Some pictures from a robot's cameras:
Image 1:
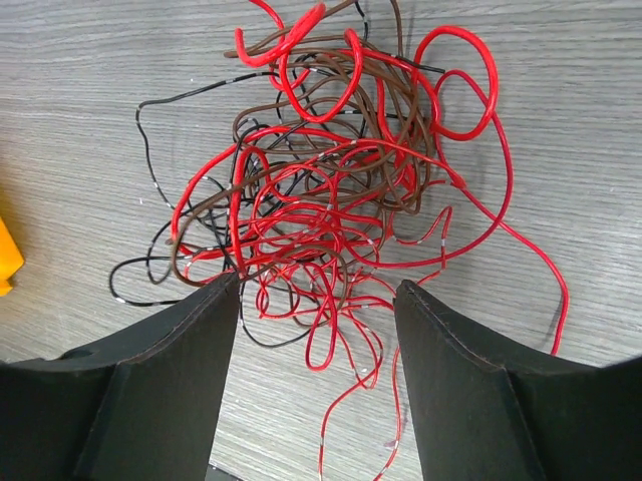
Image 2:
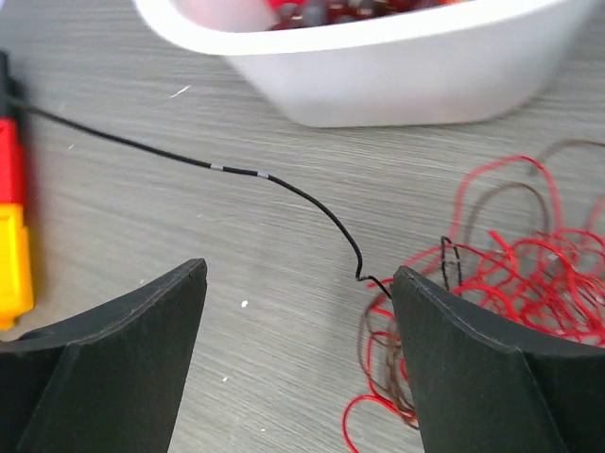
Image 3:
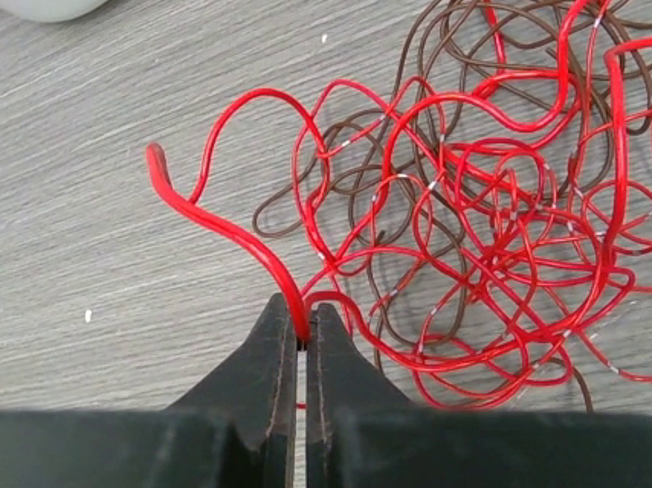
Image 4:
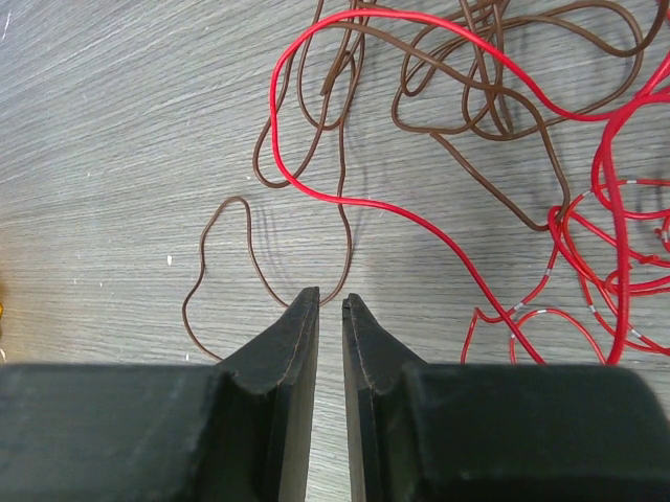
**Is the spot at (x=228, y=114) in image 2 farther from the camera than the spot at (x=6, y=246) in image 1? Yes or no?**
Yes.

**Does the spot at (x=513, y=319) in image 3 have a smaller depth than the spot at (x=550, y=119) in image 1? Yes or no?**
No.

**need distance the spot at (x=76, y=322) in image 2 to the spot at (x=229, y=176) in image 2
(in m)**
0.268 meters.

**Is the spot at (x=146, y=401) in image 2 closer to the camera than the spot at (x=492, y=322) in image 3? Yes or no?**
Yes.

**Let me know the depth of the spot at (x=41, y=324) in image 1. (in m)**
0.322 meters.

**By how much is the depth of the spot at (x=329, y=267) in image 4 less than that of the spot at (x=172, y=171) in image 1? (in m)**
0.047 meters.

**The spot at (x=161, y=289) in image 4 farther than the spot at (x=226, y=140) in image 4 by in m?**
0.043 meters.

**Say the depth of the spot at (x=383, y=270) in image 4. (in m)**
0.181 meters.

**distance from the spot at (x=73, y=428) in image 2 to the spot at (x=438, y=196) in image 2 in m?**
0.256 meters.

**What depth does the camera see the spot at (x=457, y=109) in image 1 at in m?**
0.172 meters.

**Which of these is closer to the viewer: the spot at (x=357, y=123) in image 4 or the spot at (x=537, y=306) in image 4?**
The spot at (x=537, y=306) in image 4.

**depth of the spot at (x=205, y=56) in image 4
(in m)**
0.215 meters.

